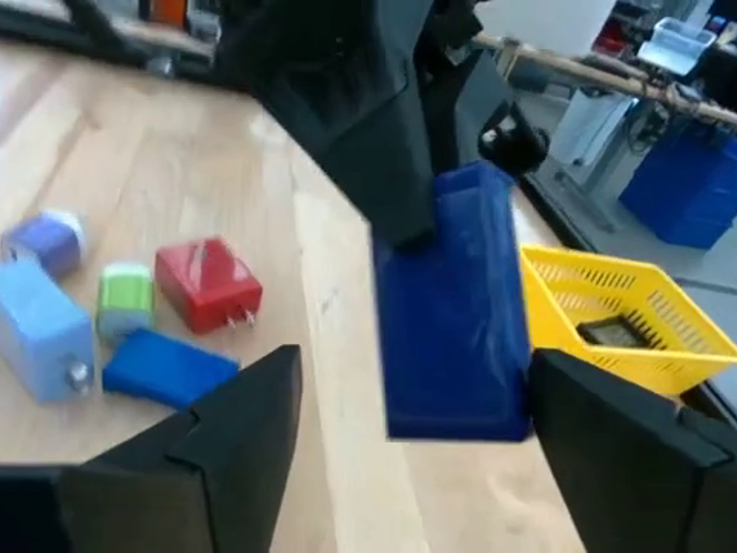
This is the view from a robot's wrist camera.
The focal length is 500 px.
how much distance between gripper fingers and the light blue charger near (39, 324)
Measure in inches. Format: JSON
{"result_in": 8}

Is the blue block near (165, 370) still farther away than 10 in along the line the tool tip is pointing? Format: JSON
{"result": false}

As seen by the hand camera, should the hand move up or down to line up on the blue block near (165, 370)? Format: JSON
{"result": "down"}

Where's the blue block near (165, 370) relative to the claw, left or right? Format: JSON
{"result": "left"}

